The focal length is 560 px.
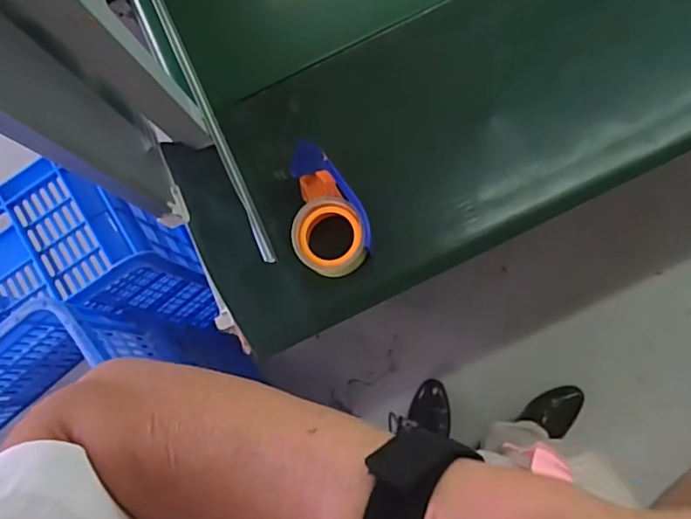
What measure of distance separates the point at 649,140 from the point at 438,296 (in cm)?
81.3

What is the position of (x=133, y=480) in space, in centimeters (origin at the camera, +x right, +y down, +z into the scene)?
(-9.1, 9.5, 24.2)

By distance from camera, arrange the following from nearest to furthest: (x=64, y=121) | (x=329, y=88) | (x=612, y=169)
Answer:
(x=64, y=121) < (x=612, y=169) < (x=329, y=88)

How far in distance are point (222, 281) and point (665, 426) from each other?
109.8cm

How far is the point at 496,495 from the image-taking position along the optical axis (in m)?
0.18

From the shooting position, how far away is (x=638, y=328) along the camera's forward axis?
4.318 ft

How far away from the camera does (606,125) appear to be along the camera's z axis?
69.1cm

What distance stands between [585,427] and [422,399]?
0.36 metres

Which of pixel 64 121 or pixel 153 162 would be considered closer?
pixel 64 121

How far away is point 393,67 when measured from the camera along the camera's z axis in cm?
72.6

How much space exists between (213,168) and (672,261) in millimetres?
1138

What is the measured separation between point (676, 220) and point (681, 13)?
0.71 m

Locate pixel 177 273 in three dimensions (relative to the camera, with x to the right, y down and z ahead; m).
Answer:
(-0.311, 0.025, 1.040)

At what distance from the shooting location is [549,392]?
1.27 m

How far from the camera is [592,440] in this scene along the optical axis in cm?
124.9

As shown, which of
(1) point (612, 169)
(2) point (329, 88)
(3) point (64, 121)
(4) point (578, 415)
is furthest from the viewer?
(4) point (578, 415)

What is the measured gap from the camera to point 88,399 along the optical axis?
25.8cm

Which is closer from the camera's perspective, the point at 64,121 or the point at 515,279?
the point at 64,121

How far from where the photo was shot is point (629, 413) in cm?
127.1

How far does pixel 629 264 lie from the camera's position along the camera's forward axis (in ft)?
4.38

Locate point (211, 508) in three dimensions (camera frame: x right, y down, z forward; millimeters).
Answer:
(-55, 102, 230)

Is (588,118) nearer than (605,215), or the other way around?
(588,118)

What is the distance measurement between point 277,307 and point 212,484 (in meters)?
0.46
